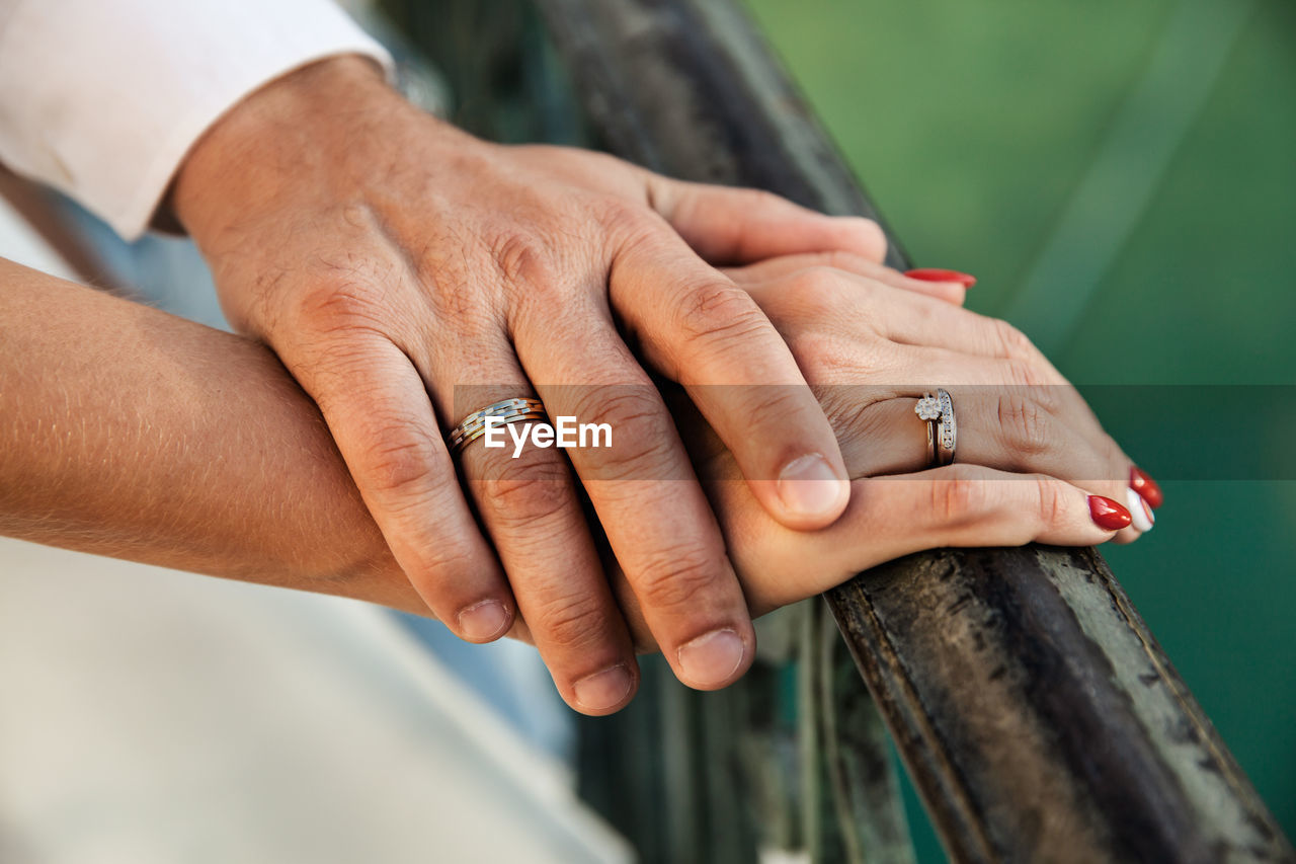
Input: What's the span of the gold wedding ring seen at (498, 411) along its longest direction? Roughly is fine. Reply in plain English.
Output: Based on the photo, the length of the gold wedding ring seen at (498, 411) is estimated at 2 centimeters.
